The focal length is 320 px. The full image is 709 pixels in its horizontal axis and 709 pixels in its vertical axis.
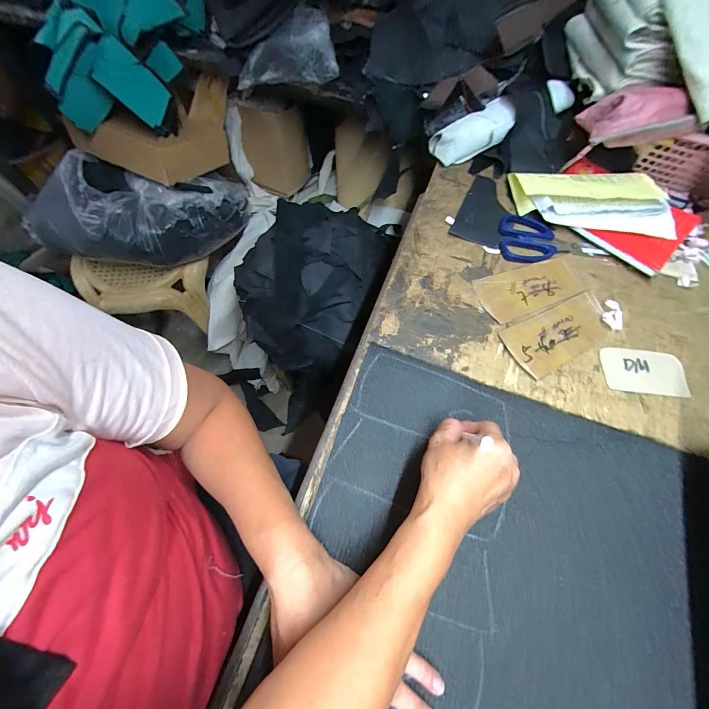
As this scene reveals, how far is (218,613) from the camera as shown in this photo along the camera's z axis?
0.30 m

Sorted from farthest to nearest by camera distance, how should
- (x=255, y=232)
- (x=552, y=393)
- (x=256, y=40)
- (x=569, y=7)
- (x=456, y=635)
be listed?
(x=255, y=232)
(x=256, y=40)
(x=569, y=7)
(x=552, y=393)
(x=456, y=635)

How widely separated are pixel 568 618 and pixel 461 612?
0.318ft

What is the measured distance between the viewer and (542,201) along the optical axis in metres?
0.47

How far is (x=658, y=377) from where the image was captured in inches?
15.48

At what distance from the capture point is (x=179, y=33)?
26.75 inches

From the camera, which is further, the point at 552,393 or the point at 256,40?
the point at 256,40

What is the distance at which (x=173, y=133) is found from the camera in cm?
71.5

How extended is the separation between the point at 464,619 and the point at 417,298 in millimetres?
342

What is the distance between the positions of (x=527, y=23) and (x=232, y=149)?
2.331 feet

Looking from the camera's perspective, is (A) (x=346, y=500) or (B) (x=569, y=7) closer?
(A) (x=346, y=500)

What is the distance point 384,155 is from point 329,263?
38.4 centimetres

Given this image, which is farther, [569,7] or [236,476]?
[569,7]

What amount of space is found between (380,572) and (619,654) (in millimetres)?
243

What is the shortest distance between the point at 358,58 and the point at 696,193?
0.65 metres

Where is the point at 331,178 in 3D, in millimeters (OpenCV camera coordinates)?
(-73, -551, 1009)

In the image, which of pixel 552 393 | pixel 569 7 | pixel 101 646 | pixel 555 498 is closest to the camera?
pixel 101 646

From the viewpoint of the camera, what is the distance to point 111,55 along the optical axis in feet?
2.05

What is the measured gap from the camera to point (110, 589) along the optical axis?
7.96 inches

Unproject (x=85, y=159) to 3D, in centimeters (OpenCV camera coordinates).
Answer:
(-62.1, -45.0, 74.4)

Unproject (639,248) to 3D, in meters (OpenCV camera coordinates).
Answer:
(0.415, -0.154, 0.470)

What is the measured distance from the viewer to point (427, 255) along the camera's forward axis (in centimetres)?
46.3

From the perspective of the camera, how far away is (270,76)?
0.60 m
